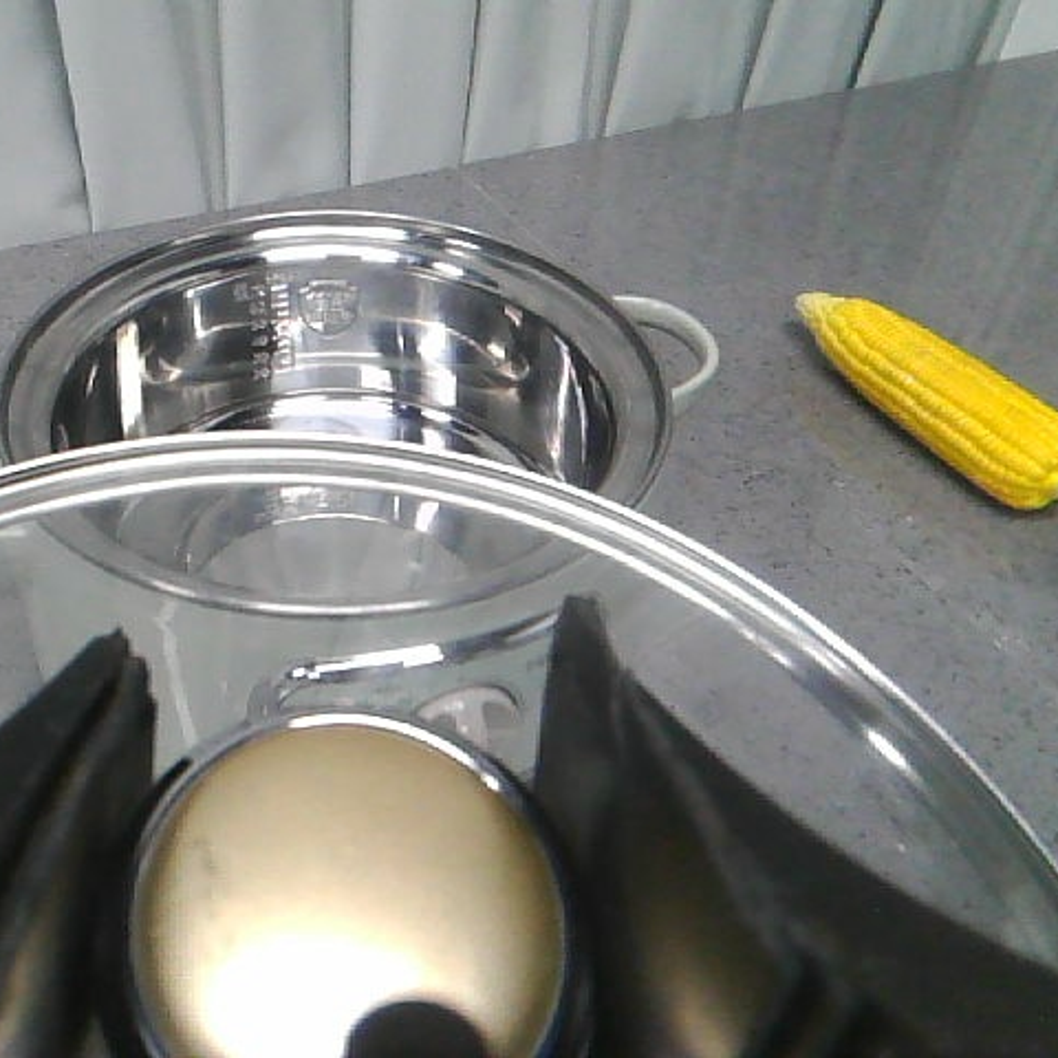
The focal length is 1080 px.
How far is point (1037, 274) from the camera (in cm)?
70.7
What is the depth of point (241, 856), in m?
0.096
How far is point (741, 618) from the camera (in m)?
0.192
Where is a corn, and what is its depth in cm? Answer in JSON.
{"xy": [997, 435], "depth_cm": 51.8}
